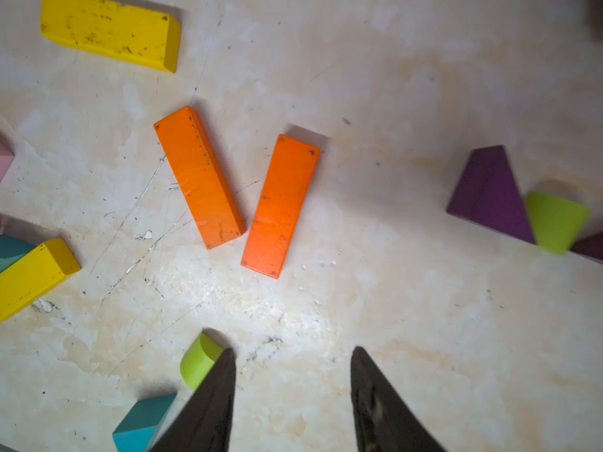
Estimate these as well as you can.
What's the depth to the lime stub at (556, 222)?
A. 0.09 m
B. 0.31 m
C. 0.05 m
D. 0.17 m
D
What's the depth to point (377, 51)?
A. 0.17 m
B. 0.33 m
C. 0.09 m
D. 0.05 m
A
What's the depth to point (3, 184)?
A. 0.10 m
B. 0.19 m
B
What's the depth to point (214, 408)?
A. 0.20 m
B. 0.08 m
C. 0.12 m
B
What's the depth to point (352, 366)?
A. 0.10 m
B. 0.05 m
C. 0.02 m
A
